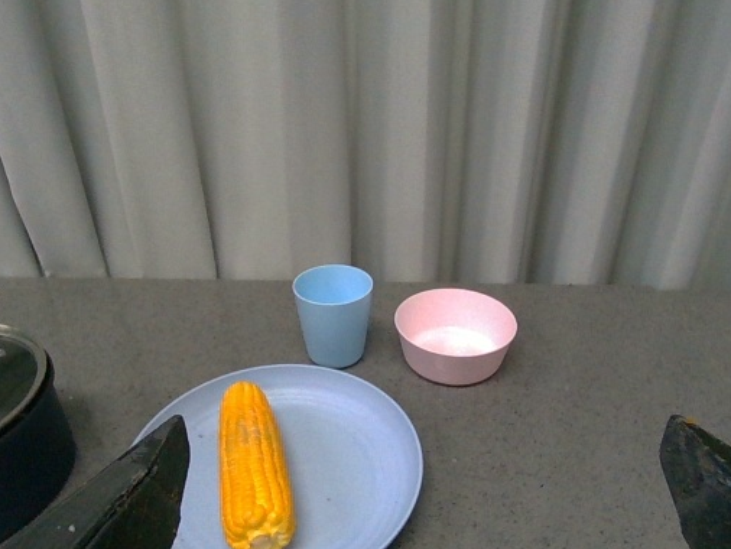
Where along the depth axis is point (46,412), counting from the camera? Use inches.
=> 16.4 in
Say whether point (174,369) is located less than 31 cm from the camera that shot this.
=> no
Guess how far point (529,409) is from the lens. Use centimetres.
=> 51.5 cm
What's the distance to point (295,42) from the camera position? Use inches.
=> 23.3 in
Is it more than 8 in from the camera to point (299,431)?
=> yes
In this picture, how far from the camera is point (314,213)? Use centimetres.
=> 68.7 cm
